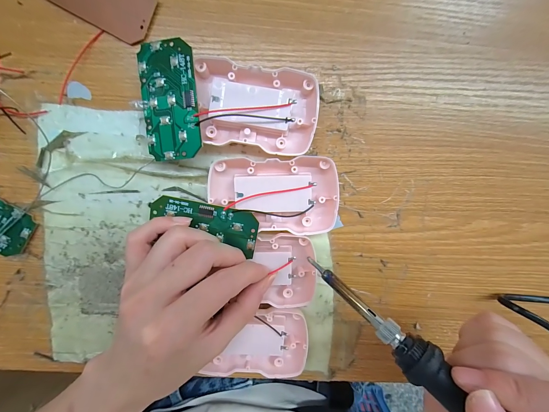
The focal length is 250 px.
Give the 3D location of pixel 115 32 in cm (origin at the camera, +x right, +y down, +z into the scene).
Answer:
(-10.7, -11.7, 16.9)

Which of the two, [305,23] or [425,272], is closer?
[305,23]

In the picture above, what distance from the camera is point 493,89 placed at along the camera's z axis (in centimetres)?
18.0

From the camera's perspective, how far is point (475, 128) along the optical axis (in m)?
0.185

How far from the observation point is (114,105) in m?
0.179

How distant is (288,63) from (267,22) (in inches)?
1.13

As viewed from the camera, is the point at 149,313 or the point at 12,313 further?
the point at 12,313

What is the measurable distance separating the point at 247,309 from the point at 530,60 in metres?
0.264

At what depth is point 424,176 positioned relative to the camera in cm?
19.0

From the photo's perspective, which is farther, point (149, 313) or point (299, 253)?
point (299, 253)

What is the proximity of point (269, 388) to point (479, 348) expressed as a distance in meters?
0.188

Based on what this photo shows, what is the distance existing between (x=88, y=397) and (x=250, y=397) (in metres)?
0.130

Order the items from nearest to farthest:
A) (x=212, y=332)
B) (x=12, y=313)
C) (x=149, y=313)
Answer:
(x=149, y=313) < (x=212, y=332) < (x=12, y=313)

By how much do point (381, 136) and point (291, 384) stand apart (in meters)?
0.246

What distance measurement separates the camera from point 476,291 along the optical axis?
0.206 metres

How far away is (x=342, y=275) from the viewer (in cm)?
20.1

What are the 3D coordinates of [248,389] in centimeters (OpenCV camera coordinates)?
(-2.4, 17.2, 23.3)

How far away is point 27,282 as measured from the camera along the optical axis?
198 mm

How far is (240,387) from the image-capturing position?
0.777 ft

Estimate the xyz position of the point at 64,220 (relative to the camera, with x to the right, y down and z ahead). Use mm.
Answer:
(-159, 11, 189)

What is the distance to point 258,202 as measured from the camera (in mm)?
175

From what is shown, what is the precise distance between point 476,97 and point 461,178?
2.31 inches

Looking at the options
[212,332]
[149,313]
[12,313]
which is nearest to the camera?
[149,313]
